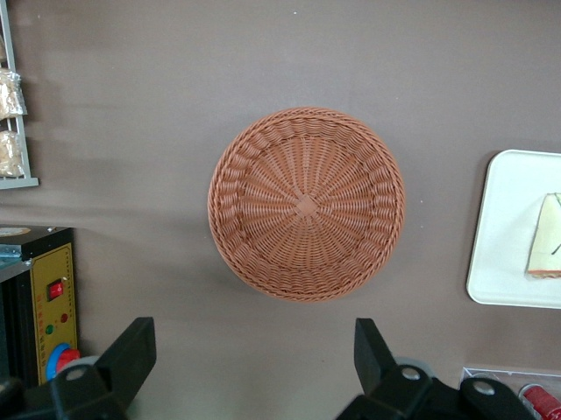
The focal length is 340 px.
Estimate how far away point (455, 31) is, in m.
0.520
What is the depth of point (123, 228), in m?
0.561
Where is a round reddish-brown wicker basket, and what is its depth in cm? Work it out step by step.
Location: (307, 196)
Edge pixels: (208, 204), (403, 204)
Span in the image = 403 − 208 = 195 px
Physical span ≈ 29.0 cm
Distance from the camera = focal length × physical span ÷ span in the image = 340 × 29.0 ÷ 195 = 50.6 cm
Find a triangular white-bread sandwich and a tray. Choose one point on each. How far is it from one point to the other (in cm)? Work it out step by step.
Triangular white-bread sandwich: pixel (544, 266), depth ≈ 58.5 cm
Tray: pixel (521, 175), depth ≈ 55.7 cm
Gap across the image ≈ 16.6 cm
Depth gap = 58.5 − 55.7 = 2.8 cm
Distance = √(gap across the image² + depth gap²) = √(16.6² + 2.8²) = 16.8 cm
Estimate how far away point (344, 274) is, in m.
0.543
